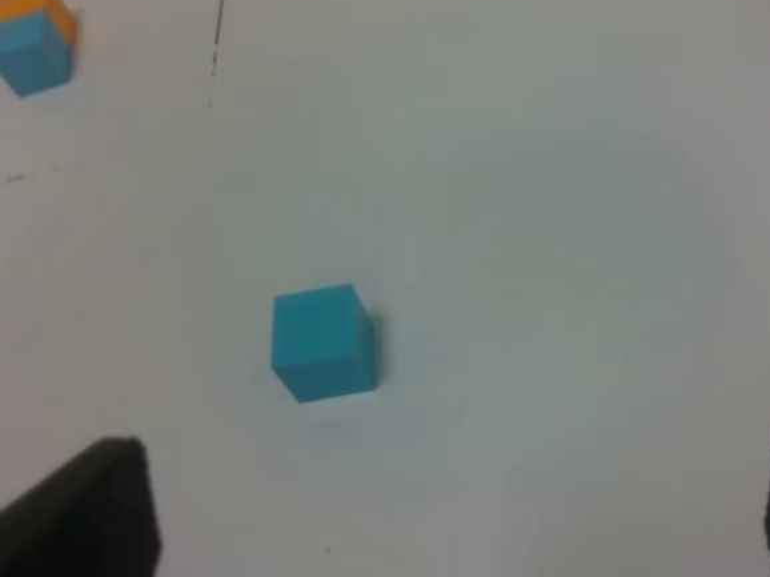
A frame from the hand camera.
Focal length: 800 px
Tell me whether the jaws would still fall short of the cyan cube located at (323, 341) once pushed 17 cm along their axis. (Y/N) Y
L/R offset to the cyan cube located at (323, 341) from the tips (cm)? I'd say 5.3 cm to the left.
